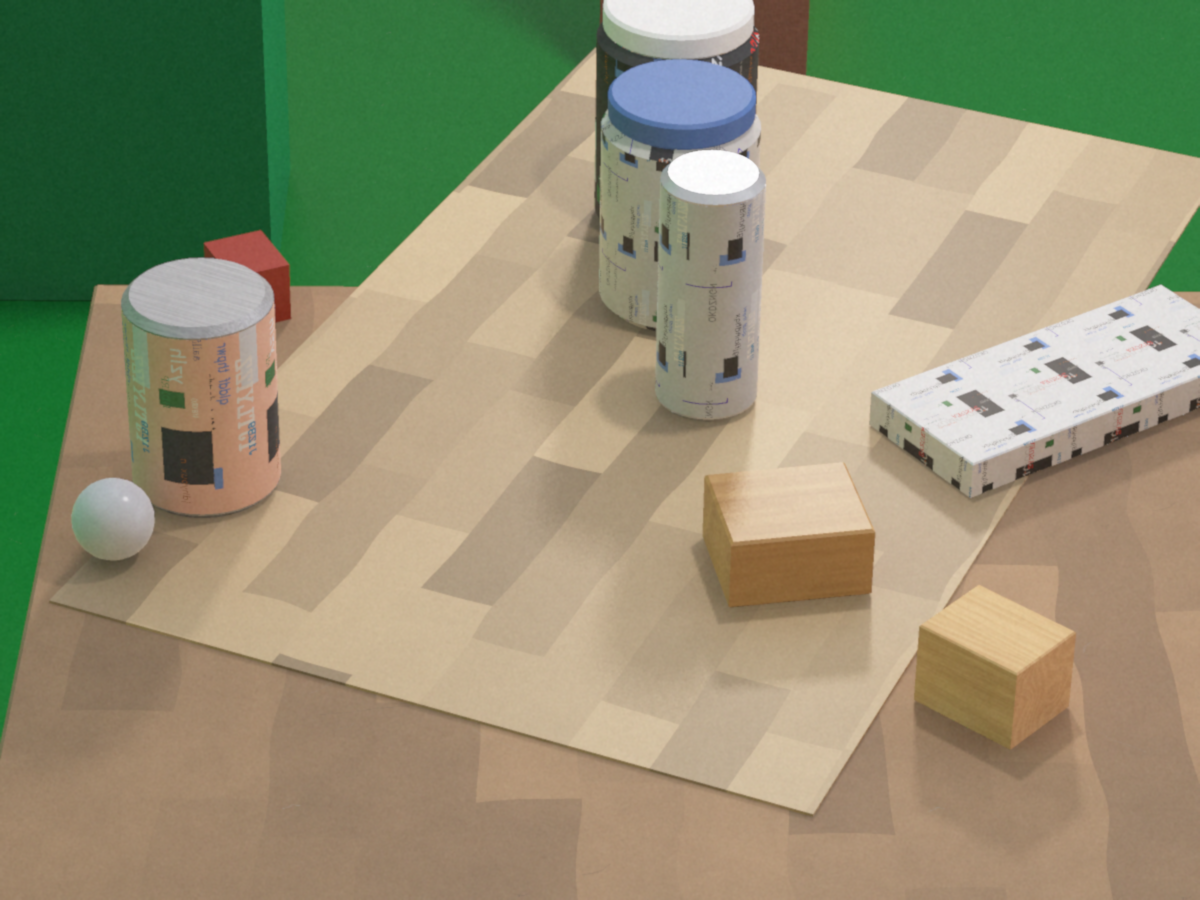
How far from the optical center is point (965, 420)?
1.884 m

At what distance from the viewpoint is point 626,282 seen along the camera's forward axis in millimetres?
1981

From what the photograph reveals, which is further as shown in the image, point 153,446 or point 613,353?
point 613,353

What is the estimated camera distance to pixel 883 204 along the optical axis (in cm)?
211.5

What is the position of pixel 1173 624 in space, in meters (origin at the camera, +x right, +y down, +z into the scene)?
(0.274, 0.083, 1.776)

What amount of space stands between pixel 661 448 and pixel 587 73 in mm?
418

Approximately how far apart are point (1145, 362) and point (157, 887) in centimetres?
62.3

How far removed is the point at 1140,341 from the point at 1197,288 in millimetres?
1738

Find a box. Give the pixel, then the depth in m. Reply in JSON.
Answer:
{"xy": [1048, 393], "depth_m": 1.907}

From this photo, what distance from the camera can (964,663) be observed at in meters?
1.689

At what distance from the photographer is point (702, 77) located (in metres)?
1.969

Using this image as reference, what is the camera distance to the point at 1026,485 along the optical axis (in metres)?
1.876

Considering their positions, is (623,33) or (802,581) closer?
(802,581)

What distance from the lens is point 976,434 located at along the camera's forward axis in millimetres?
1873

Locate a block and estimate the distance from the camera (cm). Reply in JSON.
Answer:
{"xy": [994, 666], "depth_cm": 167.6}

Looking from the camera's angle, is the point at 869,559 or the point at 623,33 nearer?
the point at 869,559

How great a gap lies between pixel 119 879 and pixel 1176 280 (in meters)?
2.233

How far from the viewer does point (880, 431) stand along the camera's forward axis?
6.270 ft

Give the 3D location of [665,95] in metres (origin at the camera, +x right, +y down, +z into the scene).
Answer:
(0.034, -0.186, 1.951)
